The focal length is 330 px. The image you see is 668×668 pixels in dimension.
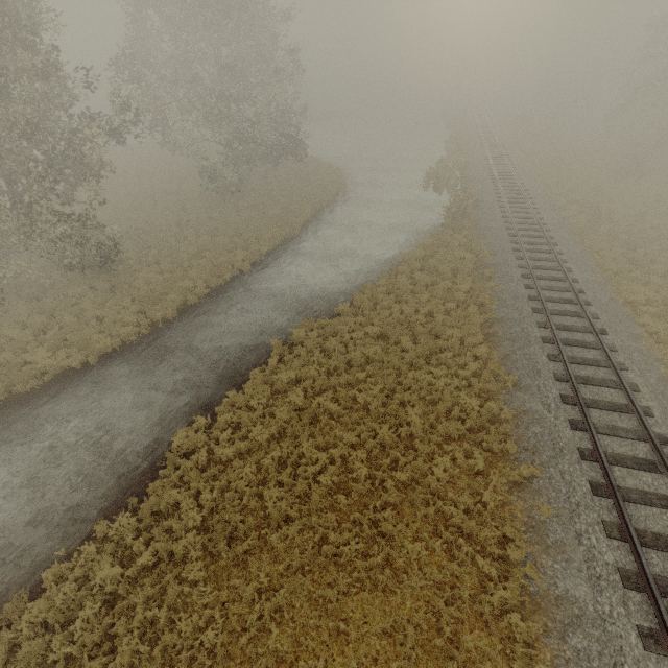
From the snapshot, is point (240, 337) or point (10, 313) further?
point (10, 313)

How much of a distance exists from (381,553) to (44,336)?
17064 mm

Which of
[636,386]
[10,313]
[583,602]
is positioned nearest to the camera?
[583,602]

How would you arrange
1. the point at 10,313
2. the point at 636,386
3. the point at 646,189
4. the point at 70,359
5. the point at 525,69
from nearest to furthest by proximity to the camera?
the point at 636,386 < the point at 70,359 < the point at 10,313 < the point at 646,189 < the point at 525,69

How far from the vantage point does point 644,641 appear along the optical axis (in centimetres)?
638

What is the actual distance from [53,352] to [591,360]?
21.6m

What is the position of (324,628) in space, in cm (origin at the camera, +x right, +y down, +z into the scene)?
(-21, 632, 716)

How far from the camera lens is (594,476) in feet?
29.2

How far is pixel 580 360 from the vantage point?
39.5 ft

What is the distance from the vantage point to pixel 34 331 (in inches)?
621

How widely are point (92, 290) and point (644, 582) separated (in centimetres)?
2420

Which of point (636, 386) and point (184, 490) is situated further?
point (636, 386)

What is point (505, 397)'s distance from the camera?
37.4 feet

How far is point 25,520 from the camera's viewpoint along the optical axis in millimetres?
9492

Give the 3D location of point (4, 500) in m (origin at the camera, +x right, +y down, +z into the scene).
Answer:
(-9.85, 4.98, 9.99)

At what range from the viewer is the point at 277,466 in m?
10.2

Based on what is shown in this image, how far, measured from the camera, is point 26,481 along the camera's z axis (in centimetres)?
1041

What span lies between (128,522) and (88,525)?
1.15 metres

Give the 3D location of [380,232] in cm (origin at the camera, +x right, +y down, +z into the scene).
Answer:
(328, -719, 2361)

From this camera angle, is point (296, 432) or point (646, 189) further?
point (646, 189)

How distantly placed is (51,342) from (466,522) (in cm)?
1764
